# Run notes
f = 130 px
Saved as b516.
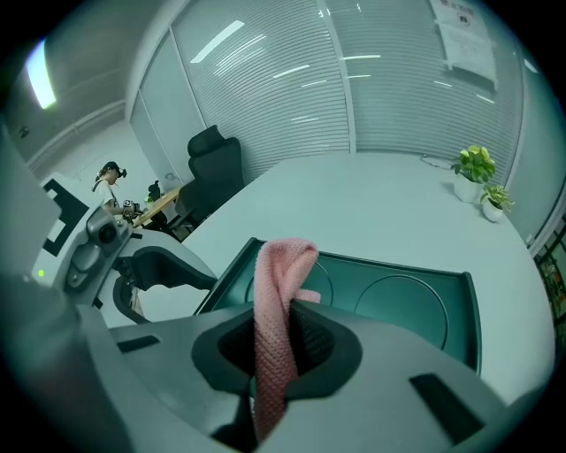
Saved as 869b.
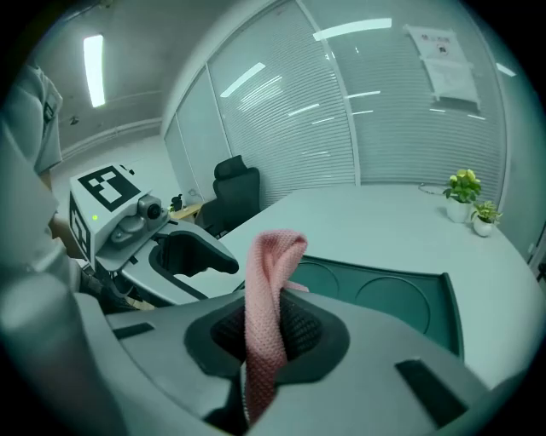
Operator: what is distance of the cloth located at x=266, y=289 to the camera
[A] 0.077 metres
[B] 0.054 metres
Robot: [A]
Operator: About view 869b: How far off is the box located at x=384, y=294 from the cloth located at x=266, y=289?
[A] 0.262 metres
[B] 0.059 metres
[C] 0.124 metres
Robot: [C]
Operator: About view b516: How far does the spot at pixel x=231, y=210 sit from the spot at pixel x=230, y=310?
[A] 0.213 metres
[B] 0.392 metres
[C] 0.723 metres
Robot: [B]
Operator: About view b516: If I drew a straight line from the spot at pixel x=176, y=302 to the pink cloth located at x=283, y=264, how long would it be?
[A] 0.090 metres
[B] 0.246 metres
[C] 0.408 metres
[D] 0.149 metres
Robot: [B]
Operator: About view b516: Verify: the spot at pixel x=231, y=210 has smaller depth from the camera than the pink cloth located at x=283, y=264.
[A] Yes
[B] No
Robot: [B]
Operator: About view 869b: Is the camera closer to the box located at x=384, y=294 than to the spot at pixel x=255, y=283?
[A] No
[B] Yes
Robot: [A]
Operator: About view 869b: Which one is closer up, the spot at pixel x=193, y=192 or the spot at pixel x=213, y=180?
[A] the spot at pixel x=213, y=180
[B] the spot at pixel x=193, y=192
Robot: [A]
